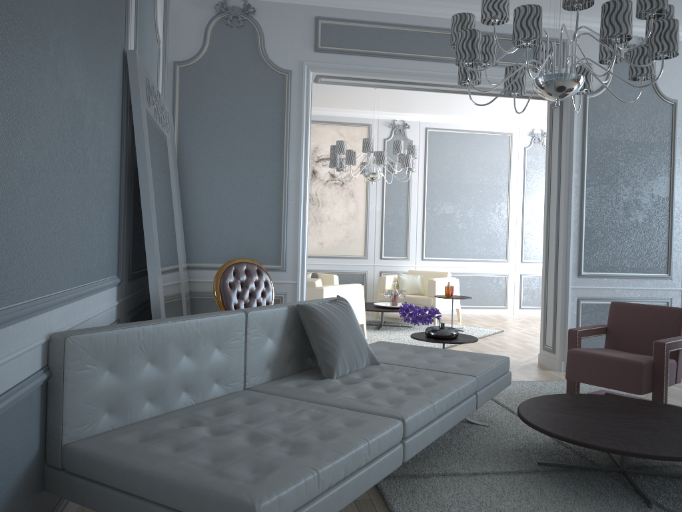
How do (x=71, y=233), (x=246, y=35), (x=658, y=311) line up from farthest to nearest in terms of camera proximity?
1. (x=246, y=35)
2. (x=658, y=311)
3. (x=71, y=233)

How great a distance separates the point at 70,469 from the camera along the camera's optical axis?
1.64m

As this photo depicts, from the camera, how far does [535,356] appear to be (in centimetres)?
524

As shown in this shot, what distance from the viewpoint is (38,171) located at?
1581mm

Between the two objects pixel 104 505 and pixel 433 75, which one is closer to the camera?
pixel 104 505

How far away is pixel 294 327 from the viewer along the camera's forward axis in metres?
2.64

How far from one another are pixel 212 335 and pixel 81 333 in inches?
21.7

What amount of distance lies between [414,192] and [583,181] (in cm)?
367

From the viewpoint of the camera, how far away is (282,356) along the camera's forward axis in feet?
8.41

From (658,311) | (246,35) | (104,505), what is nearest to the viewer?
(104,505)

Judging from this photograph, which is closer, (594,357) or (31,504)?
(31,504)

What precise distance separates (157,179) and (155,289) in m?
0.72

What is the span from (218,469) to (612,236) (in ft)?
13.3

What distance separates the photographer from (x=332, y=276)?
7325 millimetres

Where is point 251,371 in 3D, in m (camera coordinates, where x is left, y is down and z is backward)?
(0.36, 0.51, -2.38)

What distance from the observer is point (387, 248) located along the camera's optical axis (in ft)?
26.6

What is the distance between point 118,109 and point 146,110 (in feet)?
1.08

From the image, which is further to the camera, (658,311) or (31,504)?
(658,311)

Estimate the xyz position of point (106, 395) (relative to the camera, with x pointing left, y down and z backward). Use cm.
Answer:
(71, 45, -179)

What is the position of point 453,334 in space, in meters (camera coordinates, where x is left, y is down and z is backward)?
(-0.68, 0.54, -3.57)

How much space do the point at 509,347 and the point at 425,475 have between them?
3.50 m

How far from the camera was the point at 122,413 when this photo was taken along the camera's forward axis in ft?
6.06

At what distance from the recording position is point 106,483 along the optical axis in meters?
1.56
